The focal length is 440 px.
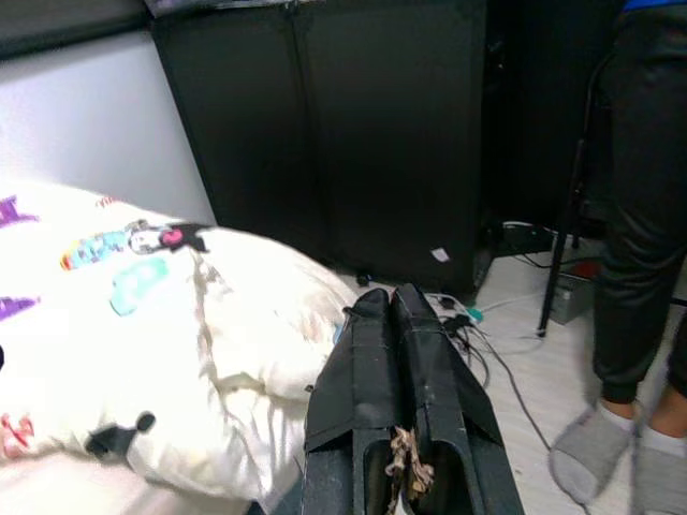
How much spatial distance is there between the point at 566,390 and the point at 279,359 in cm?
81.7

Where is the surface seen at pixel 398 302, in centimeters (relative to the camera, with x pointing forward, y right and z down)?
(9.1, 1.2, 1.0)

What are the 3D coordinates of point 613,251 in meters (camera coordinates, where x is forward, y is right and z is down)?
(0.783, 0.489, -0.002)

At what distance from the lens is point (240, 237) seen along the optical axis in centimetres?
81.1

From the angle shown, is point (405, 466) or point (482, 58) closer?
point (405, 466)

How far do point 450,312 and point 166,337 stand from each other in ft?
3.05

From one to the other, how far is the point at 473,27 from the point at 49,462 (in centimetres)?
99.6

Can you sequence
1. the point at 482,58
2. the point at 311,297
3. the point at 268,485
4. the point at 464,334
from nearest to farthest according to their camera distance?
the point at 268,485 → the point at 311,297 → the point at 482,58 → the point at 464,334

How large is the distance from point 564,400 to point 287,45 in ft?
3.57

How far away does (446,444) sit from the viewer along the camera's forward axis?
63 millimetres

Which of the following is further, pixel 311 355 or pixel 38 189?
pixel 38 189

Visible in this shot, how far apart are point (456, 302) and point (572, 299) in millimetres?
315

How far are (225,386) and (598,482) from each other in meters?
0.77

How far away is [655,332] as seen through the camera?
81.9cm

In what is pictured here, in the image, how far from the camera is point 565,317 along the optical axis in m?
1.22

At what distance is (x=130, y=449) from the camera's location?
1.477 feet

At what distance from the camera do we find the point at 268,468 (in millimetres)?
513

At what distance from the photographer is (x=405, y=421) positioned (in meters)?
0.07

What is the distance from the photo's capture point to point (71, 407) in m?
0.47

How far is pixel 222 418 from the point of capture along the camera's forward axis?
0.48 meters

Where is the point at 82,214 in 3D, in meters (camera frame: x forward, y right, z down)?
(0.950, -0.573, -0.085)

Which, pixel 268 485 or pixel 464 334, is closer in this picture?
pixel 268 485

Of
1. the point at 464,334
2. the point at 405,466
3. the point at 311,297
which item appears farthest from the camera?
the point at 464,334
